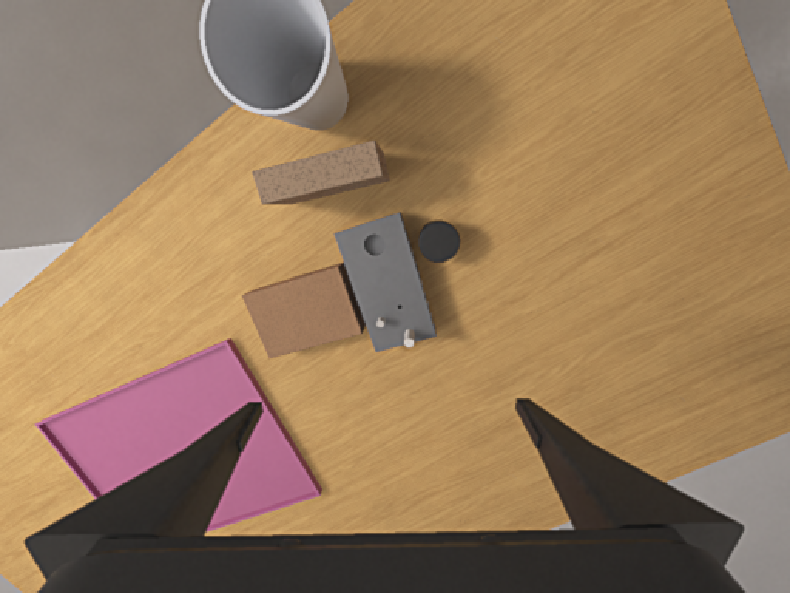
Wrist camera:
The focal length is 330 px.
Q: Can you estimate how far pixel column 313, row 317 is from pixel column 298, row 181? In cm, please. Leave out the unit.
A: 14.0
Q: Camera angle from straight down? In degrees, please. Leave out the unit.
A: 16
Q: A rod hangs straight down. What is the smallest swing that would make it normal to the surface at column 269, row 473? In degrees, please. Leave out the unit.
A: 0
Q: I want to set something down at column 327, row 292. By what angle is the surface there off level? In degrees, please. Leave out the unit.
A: 0
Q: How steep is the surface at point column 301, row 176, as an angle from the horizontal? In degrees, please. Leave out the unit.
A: 0
